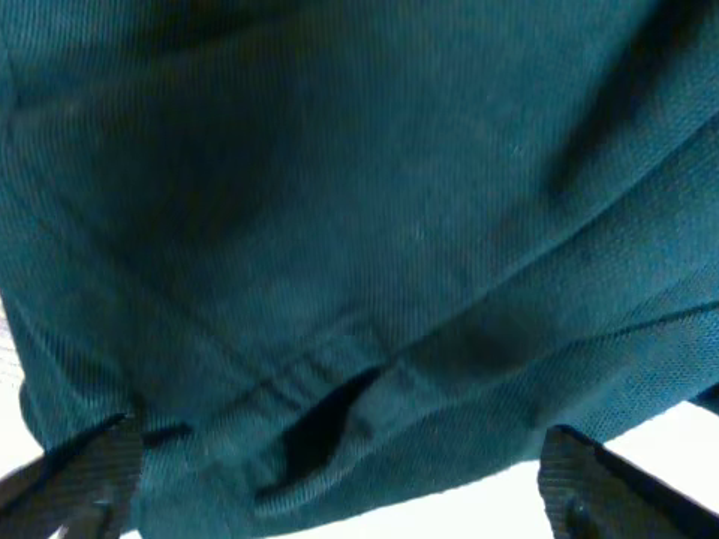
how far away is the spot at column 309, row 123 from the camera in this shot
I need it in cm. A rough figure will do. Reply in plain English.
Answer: Estimated at 8cm.
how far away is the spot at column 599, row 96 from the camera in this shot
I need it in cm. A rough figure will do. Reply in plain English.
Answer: Estimated at 8cm.
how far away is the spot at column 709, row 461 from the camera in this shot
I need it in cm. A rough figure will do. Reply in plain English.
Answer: Estimated at 13cm.
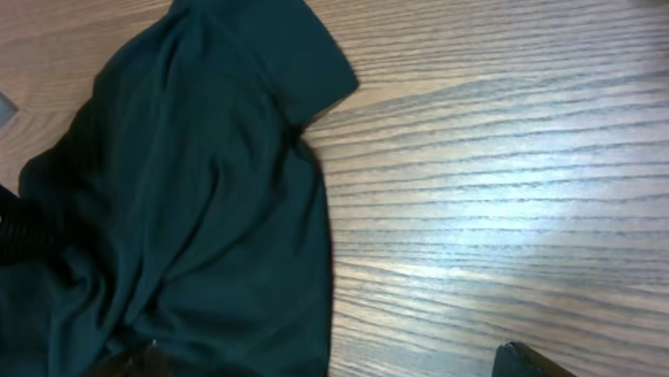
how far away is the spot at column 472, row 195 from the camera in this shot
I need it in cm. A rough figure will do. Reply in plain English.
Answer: Estimated at 27cm.
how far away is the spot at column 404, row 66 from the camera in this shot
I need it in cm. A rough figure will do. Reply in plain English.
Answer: Estimated at 30cm.
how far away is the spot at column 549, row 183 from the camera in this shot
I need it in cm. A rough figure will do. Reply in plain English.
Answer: Estimated at 26cm.
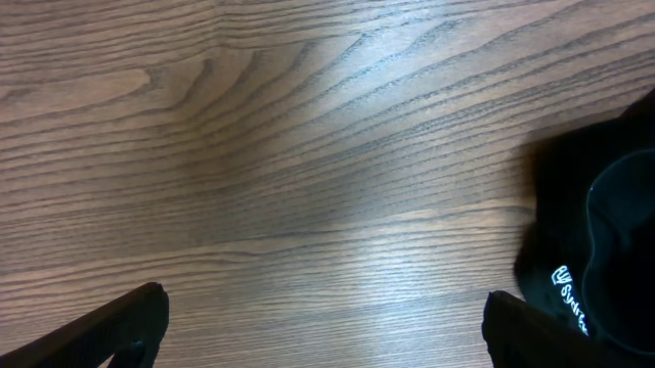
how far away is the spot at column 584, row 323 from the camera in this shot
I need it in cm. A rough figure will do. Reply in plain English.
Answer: Estimated at 23cm.
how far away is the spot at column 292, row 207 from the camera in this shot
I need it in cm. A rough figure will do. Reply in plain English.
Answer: Estimated at 23cm.
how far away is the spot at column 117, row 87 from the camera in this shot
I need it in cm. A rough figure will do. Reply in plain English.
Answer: Estimated at 20cm.
